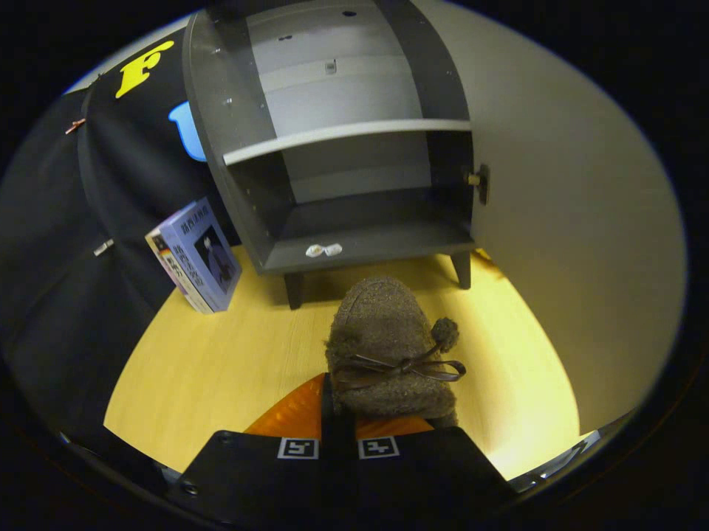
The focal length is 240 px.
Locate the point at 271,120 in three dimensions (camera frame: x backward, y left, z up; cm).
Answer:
(-43.6, 18.2, 38.5)

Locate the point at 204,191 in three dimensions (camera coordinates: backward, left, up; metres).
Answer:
(-0.613, 0.458, 0.271)

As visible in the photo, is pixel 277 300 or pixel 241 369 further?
pixel 277 300

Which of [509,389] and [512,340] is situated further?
[512,340]

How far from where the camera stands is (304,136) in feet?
0.828

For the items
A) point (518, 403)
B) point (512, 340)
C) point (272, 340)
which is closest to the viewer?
point (518, 403)

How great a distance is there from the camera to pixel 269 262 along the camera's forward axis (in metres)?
0.357

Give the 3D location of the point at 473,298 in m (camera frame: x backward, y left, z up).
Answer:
(-0.380, -0.206, -0.063)

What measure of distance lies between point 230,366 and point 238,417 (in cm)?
10.8

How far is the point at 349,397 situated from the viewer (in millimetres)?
101

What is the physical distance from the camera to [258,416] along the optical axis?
0.817 feet

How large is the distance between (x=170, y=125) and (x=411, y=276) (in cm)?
84.9

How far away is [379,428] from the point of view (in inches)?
3.13

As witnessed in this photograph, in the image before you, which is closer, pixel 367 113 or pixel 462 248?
pixel 462 248

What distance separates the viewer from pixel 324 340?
1.177ft

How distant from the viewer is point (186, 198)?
2.018ft

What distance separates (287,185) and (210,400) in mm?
538

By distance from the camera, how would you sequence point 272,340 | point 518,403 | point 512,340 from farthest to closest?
point 272,340 → point 512,340 → point 518,403

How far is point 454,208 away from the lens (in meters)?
0.414

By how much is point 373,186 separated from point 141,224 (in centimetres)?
80.8

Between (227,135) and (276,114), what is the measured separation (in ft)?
0.787

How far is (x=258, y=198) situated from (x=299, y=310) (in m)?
0.238

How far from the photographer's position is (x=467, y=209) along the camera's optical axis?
357 millimetres
